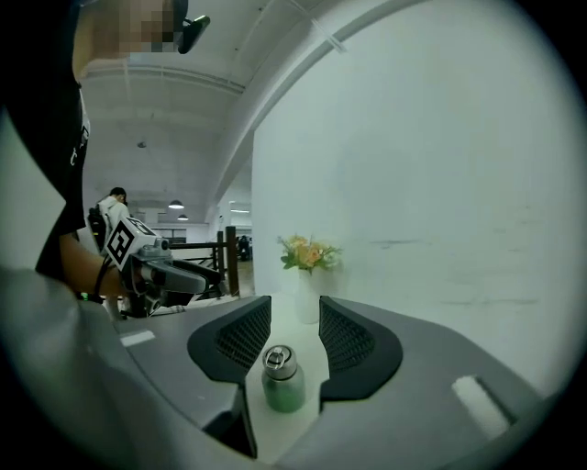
Question: am i right that pixel column 228, row 239 is further from camera than pixel column 299, row 281
Yes or no?
Answer: Yes

Question: Estimate how far from the lens pixel column 349, row 234 is.
Answer: 43.5 centimetres

Question: Please estimate how far pixel column 362, row 141 lies from pixel column 219, row 189.
Answer: 299.4 centimetres

Question: What is the direct line distance between pixel column 228, row 239 and pixel column 276, row 322?
Answer: 190.5 centimetres

Question: Distance to pixel column 276, row 322 exceeds distance to pixel column 388, row 151 by how much?
Answer: 13.6 centimetres

Question: Can you measure pixel column 349, row 234 to pixel column 299, row 281?
Answer: 23.6 centimetres

Question: Report the depth value at pixel column 362, row 141.
Answer: 38.3 centimetres

